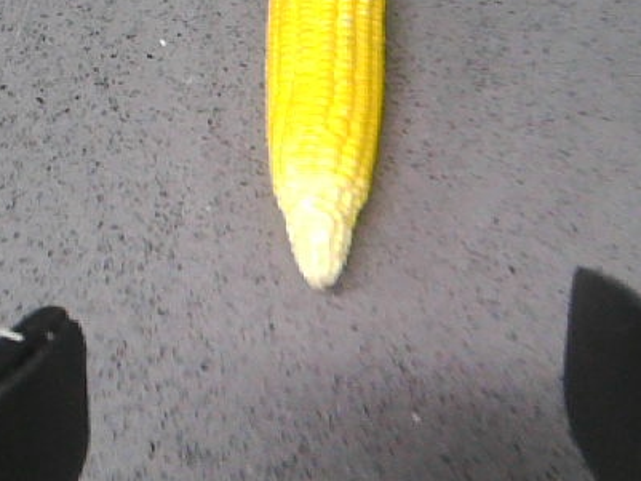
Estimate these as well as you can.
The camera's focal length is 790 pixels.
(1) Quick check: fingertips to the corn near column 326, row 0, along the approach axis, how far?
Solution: approx. 0.213m
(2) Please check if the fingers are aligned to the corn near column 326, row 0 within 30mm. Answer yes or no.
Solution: yes
